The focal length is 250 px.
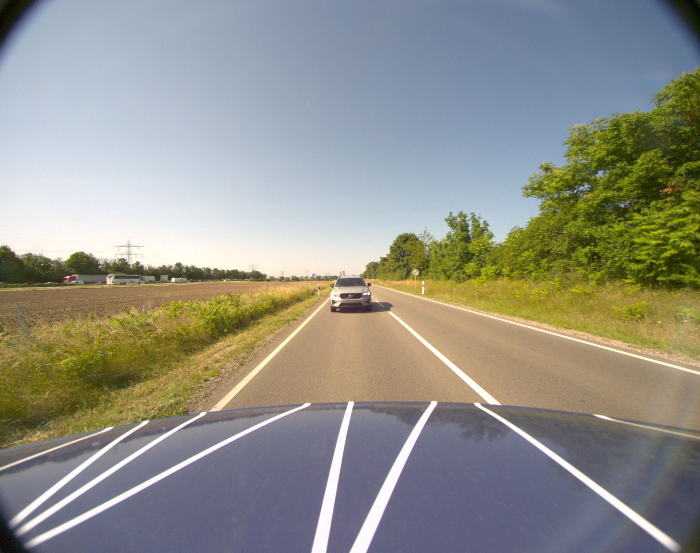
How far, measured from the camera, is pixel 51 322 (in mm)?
9829

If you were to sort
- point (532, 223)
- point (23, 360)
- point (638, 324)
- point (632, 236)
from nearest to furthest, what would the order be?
point (23, 360) → point (638, 324) → point (632, 236) → point (532, 223)

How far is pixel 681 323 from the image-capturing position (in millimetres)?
6127

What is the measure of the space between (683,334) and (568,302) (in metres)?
3.51

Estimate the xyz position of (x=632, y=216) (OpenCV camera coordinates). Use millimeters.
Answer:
(9291, -2055, 8110)

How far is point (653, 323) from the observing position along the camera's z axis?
21.3ft

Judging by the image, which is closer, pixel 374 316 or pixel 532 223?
pixel 374 316

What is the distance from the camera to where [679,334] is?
5.93 m

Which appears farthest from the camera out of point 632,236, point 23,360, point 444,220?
point 444,220

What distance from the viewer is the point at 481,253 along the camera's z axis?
1863 cm

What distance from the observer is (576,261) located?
423 inches

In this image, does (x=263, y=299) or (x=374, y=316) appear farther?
(x=263, y=299)

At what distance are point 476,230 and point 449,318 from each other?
13230 mm

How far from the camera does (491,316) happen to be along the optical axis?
32.6 feet

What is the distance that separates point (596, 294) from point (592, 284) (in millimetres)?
544

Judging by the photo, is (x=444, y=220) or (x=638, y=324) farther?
(x=444, y=220)

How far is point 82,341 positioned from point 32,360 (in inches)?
27.6

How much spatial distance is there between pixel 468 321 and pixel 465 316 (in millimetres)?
833

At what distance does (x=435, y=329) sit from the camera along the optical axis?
24.8ft

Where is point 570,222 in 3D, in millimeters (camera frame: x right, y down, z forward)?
(9795, -2543, 10982)

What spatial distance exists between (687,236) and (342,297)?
10.2 meters

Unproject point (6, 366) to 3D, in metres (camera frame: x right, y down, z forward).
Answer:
(-5.24, 1.31, 3.73)

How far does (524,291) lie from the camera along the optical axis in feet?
40.3
